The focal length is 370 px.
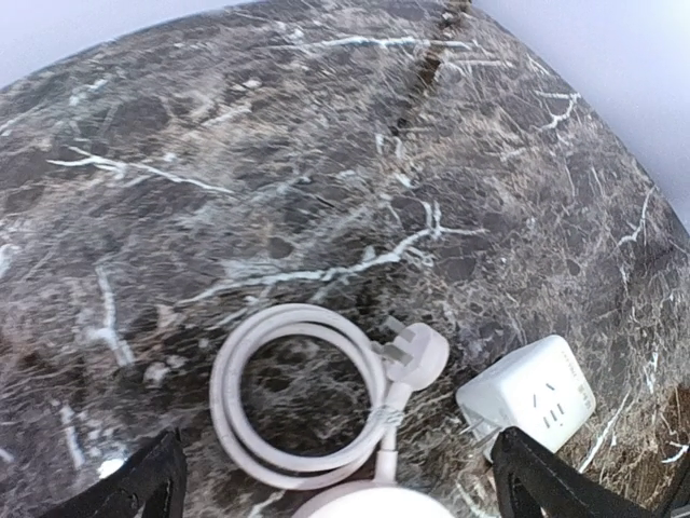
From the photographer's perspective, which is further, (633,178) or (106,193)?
(633,178)

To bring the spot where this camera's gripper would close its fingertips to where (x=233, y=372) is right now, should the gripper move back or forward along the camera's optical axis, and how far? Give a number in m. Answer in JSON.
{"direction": "forward", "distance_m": 0.098}

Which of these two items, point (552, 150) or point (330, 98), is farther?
point (552, 150)

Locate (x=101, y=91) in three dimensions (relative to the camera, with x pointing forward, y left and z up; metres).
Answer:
(0.279, 0.223, 0.161)

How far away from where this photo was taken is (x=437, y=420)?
0.682 ft

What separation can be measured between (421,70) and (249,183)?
0.787 ft

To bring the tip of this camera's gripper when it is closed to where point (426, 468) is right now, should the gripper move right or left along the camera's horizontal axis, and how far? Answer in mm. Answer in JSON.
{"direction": "right", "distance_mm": 52}

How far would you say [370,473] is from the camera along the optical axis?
0.19 meters

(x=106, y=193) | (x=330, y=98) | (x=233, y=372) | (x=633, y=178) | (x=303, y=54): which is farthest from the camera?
(x=633, y=178)

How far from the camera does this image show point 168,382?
0.627ft

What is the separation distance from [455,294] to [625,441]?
8.08 inches

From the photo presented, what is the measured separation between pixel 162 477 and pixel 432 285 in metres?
0.21

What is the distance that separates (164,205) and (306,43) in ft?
0.79

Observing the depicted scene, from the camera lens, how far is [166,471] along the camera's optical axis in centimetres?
7.8

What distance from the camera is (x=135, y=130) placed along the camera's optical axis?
0.26 m

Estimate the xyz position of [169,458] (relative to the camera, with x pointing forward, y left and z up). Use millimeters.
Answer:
(81, 44, -52)

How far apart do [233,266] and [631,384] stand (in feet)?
1.11

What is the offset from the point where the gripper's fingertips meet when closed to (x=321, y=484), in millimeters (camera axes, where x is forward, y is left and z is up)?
(85, 10, -68)

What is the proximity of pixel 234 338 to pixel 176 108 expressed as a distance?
208 millimetres

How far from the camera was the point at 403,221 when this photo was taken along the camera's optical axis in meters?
0.27

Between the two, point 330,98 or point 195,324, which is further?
point 330,98

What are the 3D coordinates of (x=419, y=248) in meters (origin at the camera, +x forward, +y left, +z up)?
(0.259, -0.060, 0.008)

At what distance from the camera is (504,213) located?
29.0 cm

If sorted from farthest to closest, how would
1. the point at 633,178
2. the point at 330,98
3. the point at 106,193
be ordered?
the point at 633,178
the point at 330,98
the point at 106,193

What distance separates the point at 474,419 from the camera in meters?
0.20

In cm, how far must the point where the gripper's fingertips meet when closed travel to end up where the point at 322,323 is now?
12.0

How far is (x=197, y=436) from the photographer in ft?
0.59
